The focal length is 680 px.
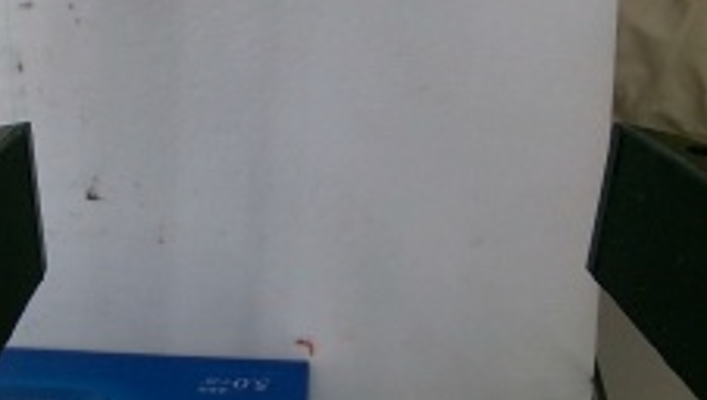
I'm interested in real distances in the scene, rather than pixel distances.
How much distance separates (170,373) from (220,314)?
1.53 inches

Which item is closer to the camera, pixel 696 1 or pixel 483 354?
pixel 483 354

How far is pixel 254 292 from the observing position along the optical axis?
0.353 m

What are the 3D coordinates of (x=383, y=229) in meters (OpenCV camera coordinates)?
(0.013, 0.014, 0.349)

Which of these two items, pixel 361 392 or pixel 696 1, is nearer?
pixel 361 392

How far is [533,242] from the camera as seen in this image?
354 millimetres

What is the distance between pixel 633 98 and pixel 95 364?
37.0 cm

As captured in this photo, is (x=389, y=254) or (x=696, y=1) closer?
(x=389, y=254)

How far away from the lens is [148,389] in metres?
0.322

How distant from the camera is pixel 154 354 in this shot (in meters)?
0.358

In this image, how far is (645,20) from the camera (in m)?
0.442

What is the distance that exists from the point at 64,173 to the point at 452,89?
0.201 m

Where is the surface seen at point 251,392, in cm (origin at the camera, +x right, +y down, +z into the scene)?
(-4.9, 9.1, 32.6)

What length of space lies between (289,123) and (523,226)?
12.6 centimetres

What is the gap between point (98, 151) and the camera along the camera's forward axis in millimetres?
335

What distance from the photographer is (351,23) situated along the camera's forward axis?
0.327 meters

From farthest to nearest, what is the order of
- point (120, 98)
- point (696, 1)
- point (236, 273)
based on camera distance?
point (696, 1) > point (236, 273) > point (120, 98)

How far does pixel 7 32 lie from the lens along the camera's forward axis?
12.59 inches

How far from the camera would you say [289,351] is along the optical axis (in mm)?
361

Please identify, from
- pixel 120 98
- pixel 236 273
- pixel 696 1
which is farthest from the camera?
pixel 696 1

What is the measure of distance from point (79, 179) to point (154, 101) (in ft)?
0.190

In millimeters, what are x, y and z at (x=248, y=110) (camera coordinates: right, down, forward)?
(-53, -44, 334)
